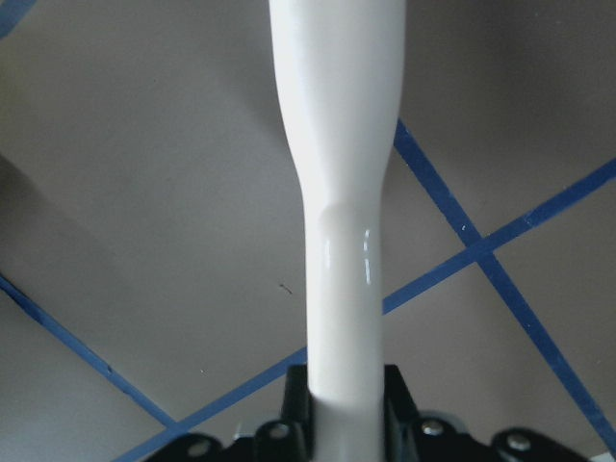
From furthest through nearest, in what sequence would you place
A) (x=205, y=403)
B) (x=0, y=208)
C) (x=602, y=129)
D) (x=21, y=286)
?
(x=205, y=403) > (x=21, y=286) > (x=0, y=208) > (x=602, y=129)

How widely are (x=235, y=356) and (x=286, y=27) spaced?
0.214 m

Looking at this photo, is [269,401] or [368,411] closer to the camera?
[368,411]

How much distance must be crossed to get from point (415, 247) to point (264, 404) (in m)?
0.149

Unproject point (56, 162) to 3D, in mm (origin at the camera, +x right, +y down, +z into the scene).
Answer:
(-136, -35, 234)

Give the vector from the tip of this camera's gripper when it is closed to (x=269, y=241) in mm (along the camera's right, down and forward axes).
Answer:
(-35, -53, 88)

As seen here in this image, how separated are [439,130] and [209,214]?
0.418 feet

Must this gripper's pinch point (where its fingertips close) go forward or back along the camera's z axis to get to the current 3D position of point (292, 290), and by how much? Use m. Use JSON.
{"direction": "forward", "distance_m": 0.100}

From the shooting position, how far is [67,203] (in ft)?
0.800

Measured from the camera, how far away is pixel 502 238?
0.239 metres

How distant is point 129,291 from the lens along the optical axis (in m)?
0.266

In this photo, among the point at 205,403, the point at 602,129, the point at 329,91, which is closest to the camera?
the point at 329,91

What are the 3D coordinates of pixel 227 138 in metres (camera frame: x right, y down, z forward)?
(-0.043, -0.045, 0.224)

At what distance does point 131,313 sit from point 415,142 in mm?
195

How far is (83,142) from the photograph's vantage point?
9.02 inches

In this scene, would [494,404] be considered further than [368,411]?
Yes

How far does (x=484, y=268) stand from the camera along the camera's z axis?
24.7cm

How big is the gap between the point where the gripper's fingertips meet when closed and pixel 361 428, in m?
0.035

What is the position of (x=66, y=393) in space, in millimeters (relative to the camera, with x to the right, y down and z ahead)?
(-169, 113, 302)

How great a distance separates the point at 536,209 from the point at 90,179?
0.773ft

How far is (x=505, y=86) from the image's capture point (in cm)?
20.7

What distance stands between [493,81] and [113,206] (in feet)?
0.672

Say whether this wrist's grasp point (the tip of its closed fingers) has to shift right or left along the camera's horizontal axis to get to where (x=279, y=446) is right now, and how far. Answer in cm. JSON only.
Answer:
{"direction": "left", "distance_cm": 1.9}

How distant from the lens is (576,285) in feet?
0.817

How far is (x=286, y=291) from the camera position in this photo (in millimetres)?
260

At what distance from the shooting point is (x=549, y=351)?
26.7cm
